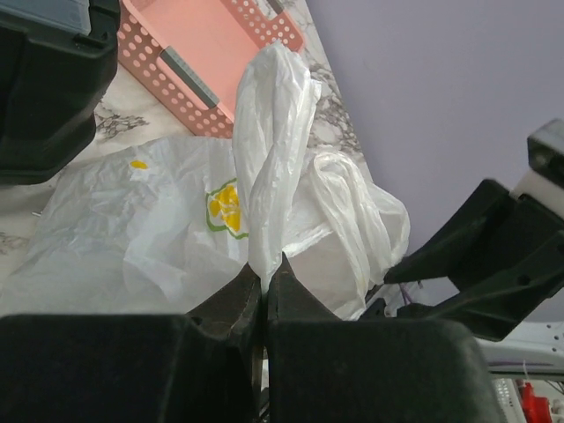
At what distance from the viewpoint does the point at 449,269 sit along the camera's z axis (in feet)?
1.010

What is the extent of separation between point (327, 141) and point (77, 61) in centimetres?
60.9

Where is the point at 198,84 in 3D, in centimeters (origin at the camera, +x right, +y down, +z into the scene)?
(-9.9, -15.2, 39.6)

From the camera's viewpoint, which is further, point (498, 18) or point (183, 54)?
point (498, 18)

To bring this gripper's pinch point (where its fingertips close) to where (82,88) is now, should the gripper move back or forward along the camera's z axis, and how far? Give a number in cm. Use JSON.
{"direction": "forward", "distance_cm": 4.1}

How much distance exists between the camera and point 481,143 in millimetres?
731

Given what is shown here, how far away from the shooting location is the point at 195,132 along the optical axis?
47.4cm

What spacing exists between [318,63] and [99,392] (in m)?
0.871

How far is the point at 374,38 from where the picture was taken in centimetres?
80.2

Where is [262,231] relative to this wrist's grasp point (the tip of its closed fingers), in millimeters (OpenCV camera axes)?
(-1, -14, -34)

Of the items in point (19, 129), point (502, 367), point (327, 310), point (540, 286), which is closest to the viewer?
point (327, 310)

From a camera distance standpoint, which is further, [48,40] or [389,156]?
[389,156]

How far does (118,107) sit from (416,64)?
643 mm

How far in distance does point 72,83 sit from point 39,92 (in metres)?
0.017

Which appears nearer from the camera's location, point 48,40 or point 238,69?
point 48,40

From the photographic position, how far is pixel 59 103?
0.632 ft

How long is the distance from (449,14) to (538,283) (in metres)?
0.681

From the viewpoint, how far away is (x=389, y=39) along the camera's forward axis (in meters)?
0.783

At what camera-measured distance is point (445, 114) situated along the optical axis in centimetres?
75.6

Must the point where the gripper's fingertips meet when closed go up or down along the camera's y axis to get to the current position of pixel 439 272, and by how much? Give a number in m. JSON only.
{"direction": "down", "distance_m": 0.032}

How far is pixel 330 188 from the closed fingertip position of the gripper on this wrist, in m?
0.104

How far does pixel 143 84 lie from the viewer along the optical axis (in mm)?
435

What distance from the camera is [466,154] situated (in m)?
0.753

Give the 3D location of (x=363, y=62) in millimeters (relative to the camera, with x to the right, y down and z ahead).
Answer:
(191, -371, 830)

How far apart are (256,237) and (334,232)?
12.6 cm

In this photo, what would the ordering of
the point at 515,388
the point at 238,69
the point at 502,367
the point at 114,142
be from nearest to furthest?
the point at 114,142
the point at 238,69
the point at 502,367
the point at 515,388

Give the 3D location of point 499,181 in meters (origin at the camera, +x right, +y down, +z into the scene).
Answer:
(0.458, -0.074, 0.729)
